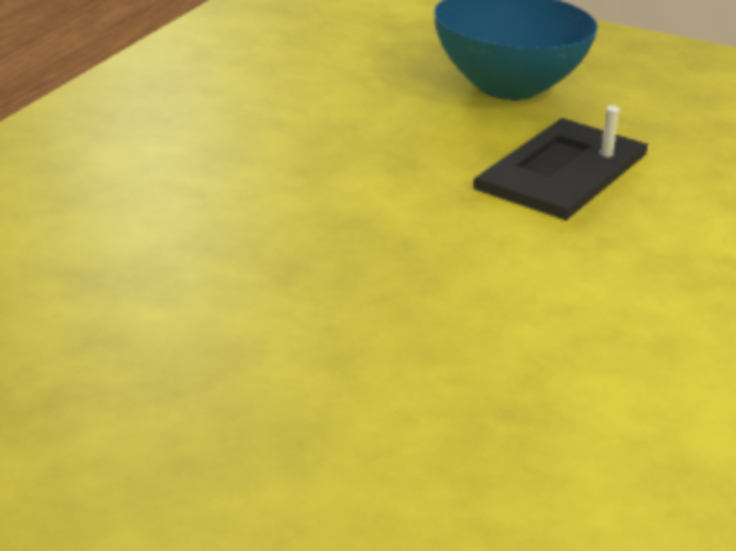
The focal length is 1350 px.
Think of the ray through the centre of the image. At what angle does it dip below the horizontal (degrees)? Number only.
30
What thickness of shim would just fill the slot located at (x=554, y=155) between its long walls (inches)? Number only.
1.0
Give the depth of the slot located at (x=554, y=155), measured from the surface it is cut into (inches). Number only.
0.2
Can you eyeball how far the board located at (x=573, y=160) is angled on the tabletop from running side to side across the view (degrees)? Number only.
56
